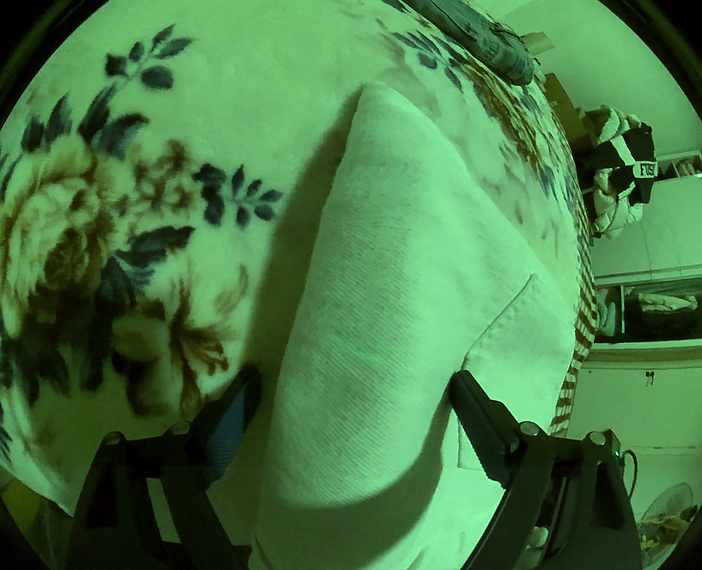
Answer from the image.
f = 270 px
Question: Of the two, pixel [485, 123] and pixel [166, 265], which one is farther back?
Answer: Pixel [485, 123] is further away.

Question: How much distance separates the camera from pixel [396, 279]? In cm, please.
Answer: Close to 8.6 centimeters.

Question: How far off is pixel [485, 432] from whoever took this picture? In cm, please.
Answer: Estimated at 7.7 centimeters.

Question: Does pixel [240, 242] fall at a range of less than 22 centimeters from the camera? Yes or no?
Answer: yes

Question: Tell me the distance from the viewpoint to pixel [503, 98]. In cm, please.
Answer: Close to 18.5 centimeters.

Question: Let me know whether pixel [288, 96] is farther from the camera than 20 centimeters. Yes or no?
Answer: no

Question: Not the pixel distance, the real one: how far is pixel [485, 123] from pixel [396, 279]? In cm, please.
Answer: I get 16.8 centimeters.

